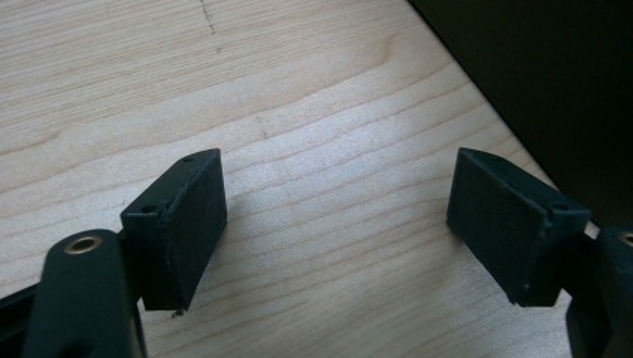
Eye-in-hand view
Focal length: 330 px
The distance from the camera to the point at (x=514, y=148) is 113 millimetres.
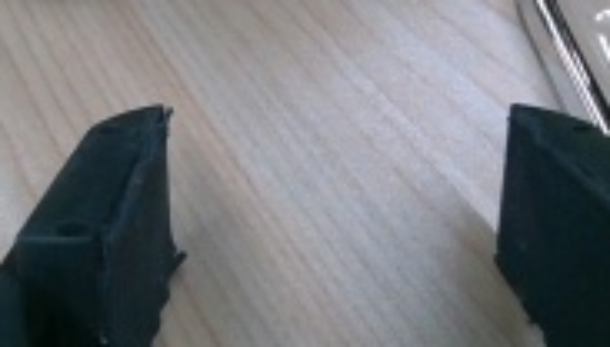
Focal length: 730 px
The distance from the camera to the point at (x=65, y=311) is 64 millimetres.
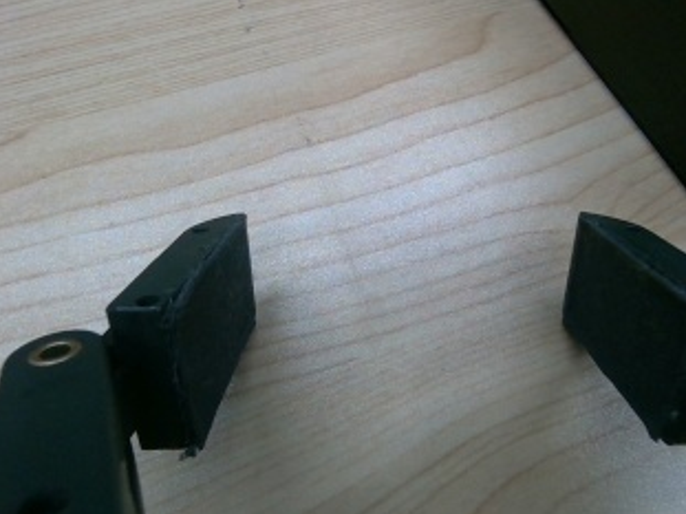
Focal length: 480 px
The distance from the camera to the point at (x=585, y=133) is 121 millimetres.
